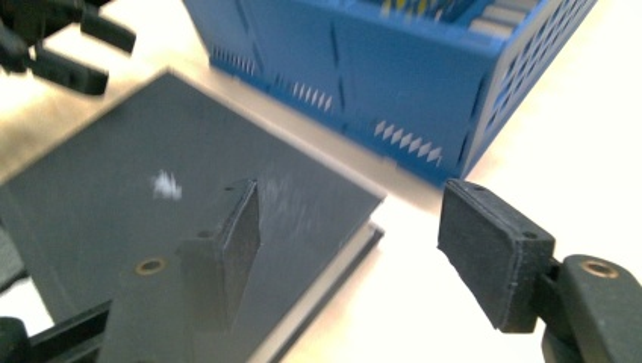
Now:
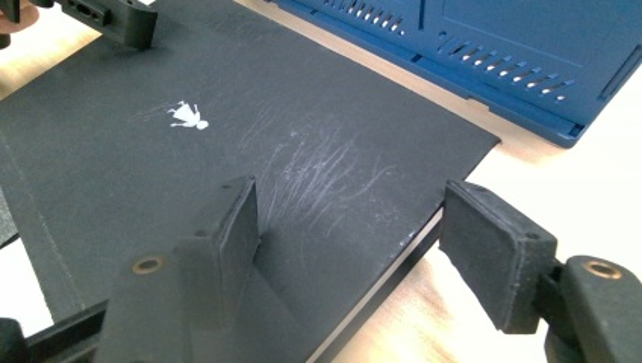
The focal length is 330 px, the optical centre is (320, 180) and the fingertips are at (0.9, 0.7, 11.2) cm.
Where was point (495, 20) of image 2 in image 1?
[388, 109]
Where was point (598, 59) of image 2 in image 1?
[451, 136]
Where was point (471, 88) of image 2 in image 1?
[383, 152]
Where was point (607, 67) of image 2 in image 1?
[457, 141]
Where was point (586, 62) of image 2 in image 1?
[445, 138]
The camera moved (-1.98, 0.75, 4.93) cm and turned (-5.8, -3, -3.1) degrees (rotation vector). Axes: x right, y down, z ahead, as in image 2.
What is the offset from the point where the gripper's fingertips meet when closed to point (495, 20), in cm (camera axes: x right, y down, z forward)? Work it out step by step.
In image 1: (388, 109)
Lens distortion: small
Corrected for the turn = (388, 109) rotated by (5.8, 3, 3.1) degrees = (413, 76)
Parallax in x = 413 - 495 = -82 px
Pixels from centre = 413 - 320 = 93 px
Depth = (focal length · move right - pixels from centre · move ahead) / parallax = (330 · (-1.98) - 93 · 4.93) / (-82) = (-653.4 - 458.49) / (-82) = -1111.89 / (-82) = 13.6 cm
Right of the camera ≈ 7.4 cm
Down from the camera ≈ -6.6 cm
Offset = (right, down, depth) - fingertips = (7.4, -6.6, 13.6) - (0.9, 0.7, 11.2) = (6.5, -7.3, 2.4) cm
Is that point where the fingertips would close? no
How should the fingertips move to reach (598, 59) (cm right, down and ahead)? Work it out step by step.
In image 1: (451, 136)
Lens distortion: small
Corrected for the turn = (451, 136) rotated by (5.8, 3, 3.1) degrees = (477, 108)
Parallax in x = 477 - 598 = -121 px
Pixels from centre = 477 - 320 = 157 px
Depth = (focal length · move right - pixels from centre · move ahead) / parallax = (330 · (-1.98) - 157 · 4.93) / (-121) = (-653.4 - 774.01) / (-121) = -1427.41 / (-121) = 11.8 cm
Right of the camera ≈ 10.1 cm
Down from the camera ≈ -4.4 cm
Offset = (right, down, depth) - fingertips = (10.1, -4.4, 11.8) - (0.9, 0.7, 11.2) = (9.2, -5.1, 0.6) cm
Is that point where the fingertips would close? no
